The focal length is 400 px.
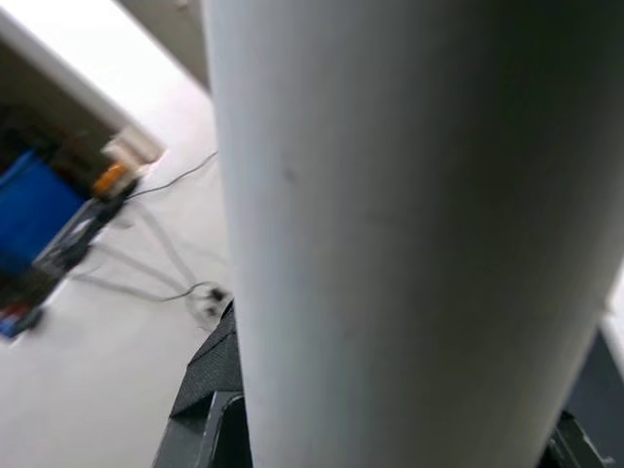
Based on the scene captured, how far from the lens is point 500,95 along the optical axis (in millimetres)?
37

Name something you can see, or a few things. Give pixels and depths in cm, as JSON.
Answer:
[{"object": "leg", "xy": [409, 234], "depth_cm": 4.3}]

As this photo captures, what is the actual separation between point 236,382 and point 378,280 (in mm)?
36

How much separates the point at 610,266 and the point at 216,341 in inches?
2.53

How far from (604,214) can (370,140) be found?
0.029 m

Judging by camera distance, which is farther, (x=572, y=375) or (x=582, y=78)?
(x=572, y=375)

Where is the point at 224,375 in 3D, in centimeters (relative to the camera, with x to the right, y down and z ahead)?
(-1.5, 2.5, 6.8)

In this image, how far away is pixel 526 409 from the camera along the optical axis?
57 millimetres

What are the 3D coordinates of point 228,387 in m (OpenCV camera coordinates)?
(-0.014, 0.027, 0.067)

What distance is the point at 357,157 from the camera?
0.137 feet

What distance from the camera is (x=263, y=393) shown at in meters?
0.063

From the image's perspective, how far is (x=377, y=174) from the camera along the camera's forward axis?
42mm

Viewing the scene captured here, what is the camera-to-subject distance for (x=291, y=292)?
53 millimetres

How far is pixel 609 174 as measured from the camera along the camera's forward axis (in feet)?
0.138

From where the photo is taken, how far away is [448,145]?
39mm

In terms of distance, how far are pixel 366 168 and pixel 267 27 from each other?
0.018 meters
